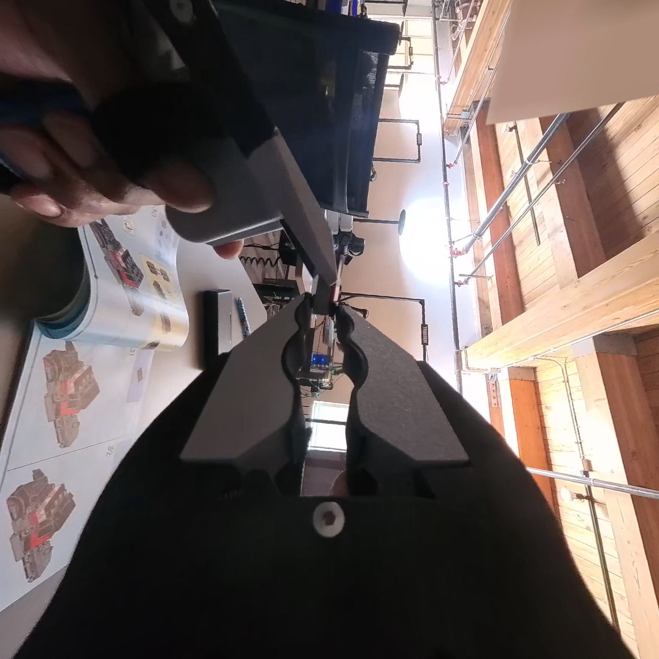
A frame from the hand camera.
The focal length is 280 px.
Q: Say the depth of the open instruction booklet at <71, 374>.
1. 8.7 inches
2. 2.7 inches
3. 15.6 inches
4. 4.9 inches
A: 1
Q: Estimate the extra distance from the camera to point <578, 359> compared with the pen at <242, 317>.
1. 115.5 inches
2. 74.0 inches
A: 2
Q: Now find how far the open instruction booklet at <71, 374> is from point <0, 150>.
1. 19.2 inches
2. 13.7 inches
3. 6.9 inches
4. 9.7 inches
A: 3
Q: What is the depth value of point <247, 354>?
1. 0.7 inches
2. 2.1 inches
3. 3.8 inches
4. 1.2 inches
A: 3
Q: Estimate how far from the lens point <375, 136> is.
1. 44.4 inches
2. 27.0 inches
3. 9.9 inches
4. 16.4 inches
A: 2
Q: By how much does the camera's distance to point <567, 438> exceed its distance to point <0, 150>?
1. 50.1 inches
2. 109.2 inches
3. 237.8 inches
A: 2
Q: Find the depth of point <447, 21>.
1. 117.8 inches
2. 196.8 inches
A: 2
